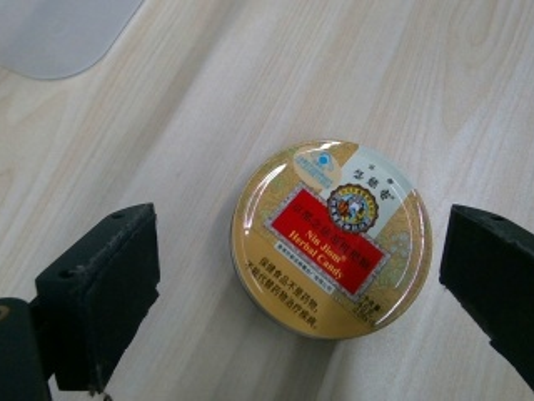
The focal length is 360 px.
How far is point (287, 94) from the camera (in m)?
0.167
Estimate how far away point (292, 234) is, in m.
0.126
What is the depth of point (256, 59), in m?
0.172
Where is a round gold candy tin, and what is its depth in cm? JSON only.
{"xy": [331, 229], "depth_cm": 12.7}
